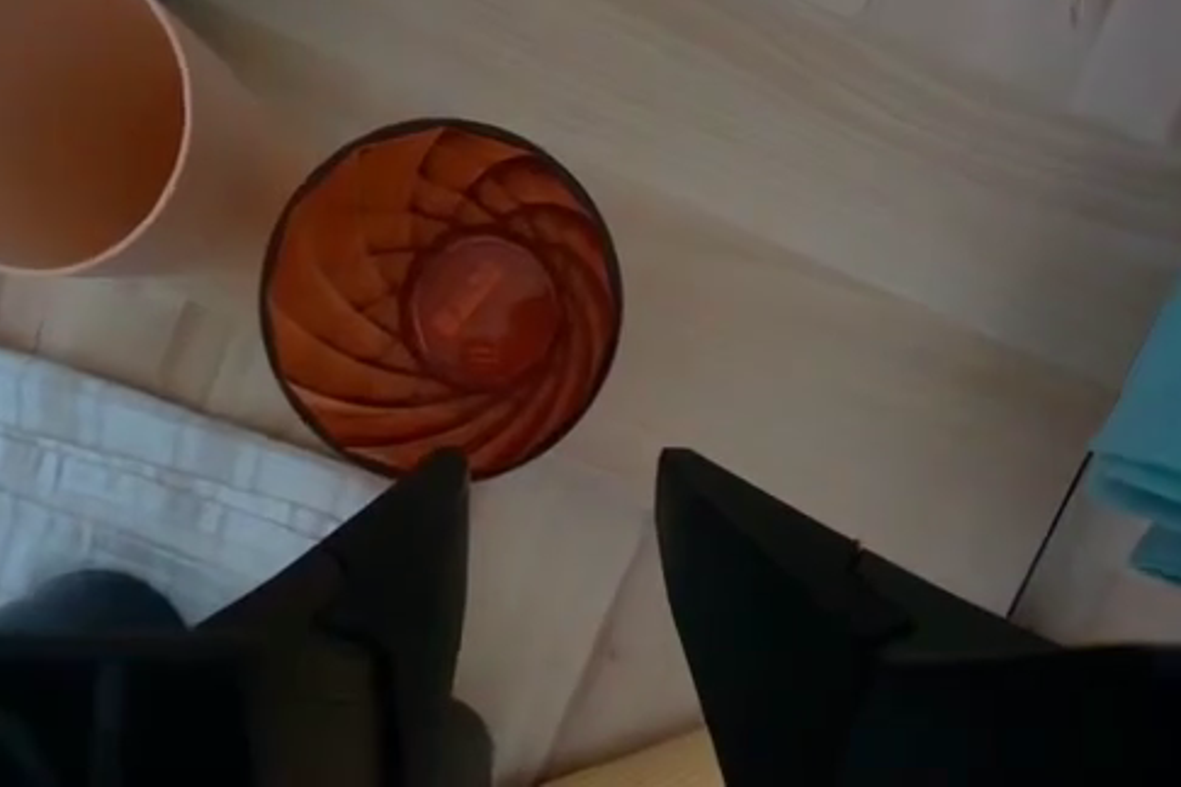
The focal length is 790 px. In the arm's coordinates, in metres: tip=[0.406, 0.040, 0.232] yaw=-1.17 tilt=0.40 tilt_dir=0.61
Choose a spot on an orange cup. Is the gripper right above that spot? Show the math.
Orange cup: pixel (81, 163)
Spot straight below the gripper: (578, 426)
Gap right in the image ≈ -0.145 m
Gap up in the image ≈ 0.081 m
Image right, in the arm's axes = (cos(yaw), sin(yaw)) = (cos(-1.17), sin(-1.17)) = (0.390, -0.921)
Image up, in the arm's axes = (-sin(yaw), cos(yaw)) = (0.921, 0.390)
Move = gap right * image right + gap up * image up = -0.145 * (0.390, -0.921) + 0.081 * (0.921, 0.390) = (0.018, 0.165) m
New position = tip + move = (0.406, 0.040) + (0.018, 0.165) = (0.424, 0.205) m
Distance to move = sqrt(0.018^2 + 0.165^2) = 0.166 m
Lined up (within 0.02 m)? 0.166 >= 0.02, so no
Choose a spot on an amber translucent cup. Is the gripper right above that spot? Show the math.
Amber translucent cup: pixel (492, 329)
Spot straight below the gripper: (578, 426)
Gap right in the image ≈ -0.032 m
Gap up in the image ≈ 0.037 m
Image right, in the arm's axes = (cos(yaw), sin(yaw)) = (cos(-1.17), sin(-1.17)) = (0.390, -0.921)
Image up, in the arm's axes = (-sin(yaw), cos(yaw)) = (0.921, 0.390)
Move = gap right * image right + gap up * image up = -0.032 * (0.390, -0.921) + 0.037 * (0.921, 0.390) = (0.022, 0.044) m
New position = tip + move = (0.406, 0.040) + (0.022, 0.044) = (0.428, 0.084) m
Distance to move = sqrt(0.022^2 + 0.044^2) = 0.049 m
Lined up (within 0.02 m)? 0.049 >= 0.02, so no
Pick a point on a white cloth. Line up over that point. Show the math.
White cloth: pixel (23, 472)
Spot straight below the gripper: (578, 426)
Gap right in the image ≈ -0.252 m
Gap up in the image ≈ -0.023 m
Image right, in the arm's axes = (cos(yaw), sin(yaw)) = (cos(-1.17), sin(-1.17)) = (0.390, -0.921)
Image up, in the arm's axes = (-sin(yaw), cos(yaw)) = (0.921, 0.390)
Move = gap right * image right + gap up * image up = -0.252 * (0.390, -0.921) + (-0.023) * (0.921, 0.390) = (-0.119, 0.223) m
New position = tip + move = (0.406, 0.040) + (-0.119, 0.223) = (0.287, 0.263) m
Distance to move = sqrt((-0.119)^2 + 0.223^2) = 0.253 m
Already lined up (within 0.02 m)? 0.253 >= 0.02, so no
